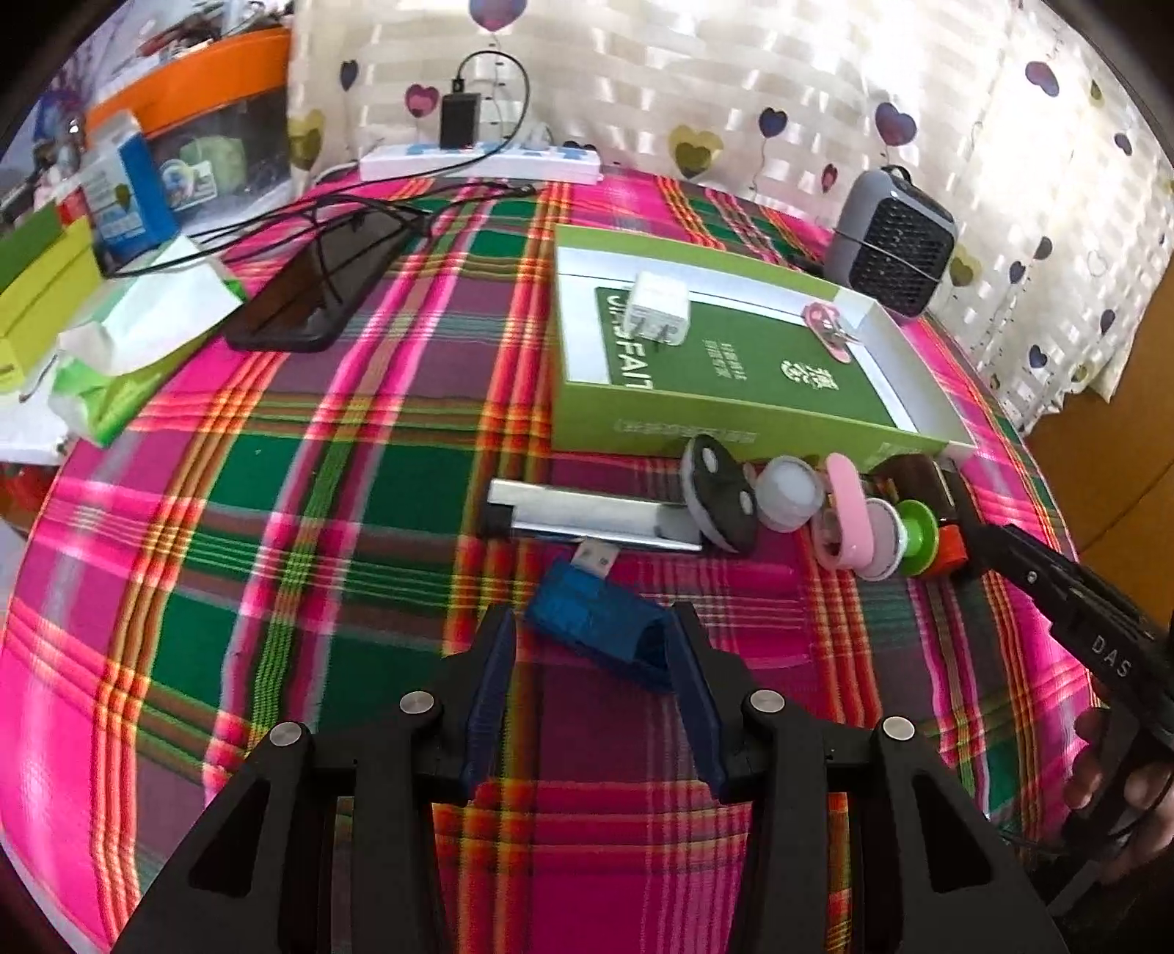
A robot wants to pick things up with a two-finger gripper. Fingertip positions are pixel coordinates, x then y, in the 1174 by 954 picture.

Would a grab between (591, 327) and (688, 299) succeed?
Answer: Yes

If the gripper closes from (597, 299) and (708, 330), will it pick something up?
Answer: Yes

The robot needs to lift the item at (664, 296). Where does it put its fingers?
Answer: [[606, 305], [698, 329]]

